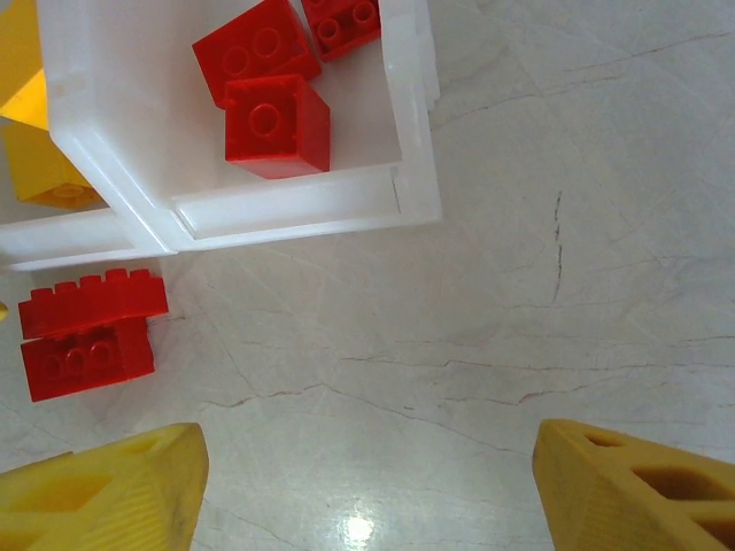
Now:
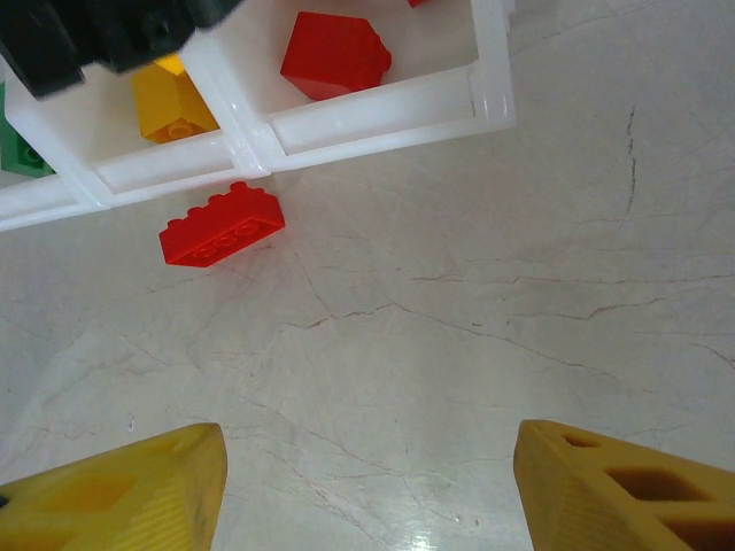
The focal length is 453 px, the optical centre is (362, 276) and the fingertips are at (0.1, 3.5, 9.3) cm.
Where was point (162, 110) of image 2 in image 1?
[44, 174]
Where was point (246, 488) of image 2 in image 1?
out of view
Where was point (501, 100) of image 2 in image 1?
[427, 200]
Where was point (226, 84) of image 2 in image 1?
[115, 169]
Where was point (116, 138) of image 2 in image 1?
out of view
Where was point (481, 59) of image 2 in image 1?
[405, 162]
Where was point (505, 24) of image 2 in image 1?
[429, 122]
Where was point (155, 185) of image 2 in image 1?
[40, 259]
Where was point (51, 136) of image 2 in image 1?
out of view
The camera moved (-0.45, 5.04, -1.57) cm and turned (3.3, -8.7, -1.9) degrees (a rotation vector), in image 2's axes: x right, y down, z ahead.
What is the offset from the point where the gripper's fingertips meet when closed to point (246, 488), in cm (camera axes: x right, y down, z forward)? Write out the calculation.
Match in image 1: out of view, so can't triangulate
Depth ≈ 26.2 cm
Right of the camera ≈ -6.8 cm
Down from the camera ≈ 12.4 cm
From the fingertips = (right, down, depth) − fingertips = (-6.8, 12.4, 26.2) − (0.1, 3.5, 9.3) = (-6.9, 8.9, 16.9) cm
Would closing now pinch that exact spot? no
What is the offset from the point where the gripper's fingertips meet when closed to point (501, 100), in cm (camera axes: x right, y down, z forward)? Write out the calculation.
Match in image 1: (427, 200)
Lens distortion: small
Corrected for the turn = (427, 200) rotated by (-3.3, 8.7, 1.9) degrees = (501, 228)
Parallax in y = 228 − 100 = 128 px
Pixels from centre = 228 − 276 = -48 px
Depth = (focal length × move down − pixels from centre × move ahead) ÷ parallax = (453 × 5.04 − (-48) × (-1.57)) ÷ 128 = (2283.12 − 75.36) ÷ 128 = 2207.76 ÷ 128 = 17.2 cm
Right of the camera = (x − centre x) × depth ÷ focal length = (501 − 362) × 17.2 ÷ 453 = 5.3 cm
Down from the camera = (y − centre y) × depth ÷ focal length = (100 − 276) × 17.2 ÷ 453 = -6.7 cm
From the fingertips = (right, down, depth) − fingertips = (5.3, -6.7, 17.2) − (0.1, 3.5, 9.3) = (5.2, -10.2, 7.9) cm
Would closing now pinch that exact spot? no
